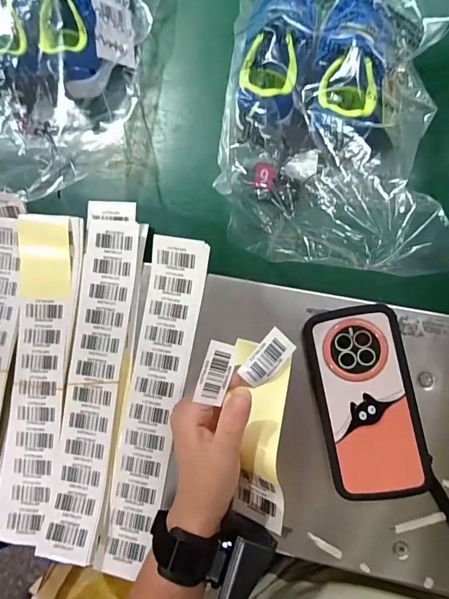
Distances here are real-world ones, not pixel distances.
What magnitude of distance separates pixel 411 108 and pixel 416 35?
9.0cm

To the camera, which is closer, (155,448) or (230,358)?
(230,358)

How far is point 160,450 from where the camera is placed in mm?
383

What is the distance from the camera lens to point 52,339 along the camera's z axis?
0.402 meters

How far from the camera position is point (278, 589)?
0.418 meters

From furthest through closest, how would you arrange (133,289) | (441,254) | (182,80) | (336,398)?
(182,80) > (133,289) > (336,398) > (441,254)

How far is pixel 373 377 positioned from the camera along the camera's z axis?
0.354 meters

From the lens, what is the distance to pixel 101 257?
40.0cm

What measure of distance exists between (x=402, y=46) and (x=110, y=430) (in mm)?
470

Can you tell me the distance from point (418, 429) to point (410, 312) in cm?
10.6

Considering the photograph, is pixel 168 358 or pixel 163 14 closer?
pixel 168 358

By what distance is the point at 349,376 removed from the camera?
35.7 centimetres

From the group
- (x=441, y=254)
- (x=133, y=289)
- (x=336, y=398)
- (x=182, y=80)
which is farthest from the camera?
(x=182, y=80)

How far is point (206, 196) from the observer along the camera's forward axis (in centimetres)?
43.0

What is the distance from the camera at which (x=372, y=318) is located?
36.0cm

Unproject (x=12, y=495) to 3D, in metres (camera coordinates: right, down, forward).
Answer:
(-0.207, 0.192, 0.391)

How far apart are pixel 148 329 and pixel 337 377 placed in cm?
18.4

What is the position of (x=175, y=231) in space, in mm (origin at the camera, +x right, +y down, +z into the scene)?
(-53, -74, 430)

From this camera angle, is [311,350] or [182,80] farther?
[182,80]

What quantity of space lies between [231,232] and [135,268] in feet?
0.335

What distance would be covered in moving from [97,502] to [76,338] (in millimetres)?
157

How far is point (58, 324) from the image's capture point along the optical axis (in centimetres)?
40.3

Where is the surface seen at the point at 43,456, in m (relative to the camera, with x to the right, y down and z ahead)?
(-0.178, 0.154, 0.392)
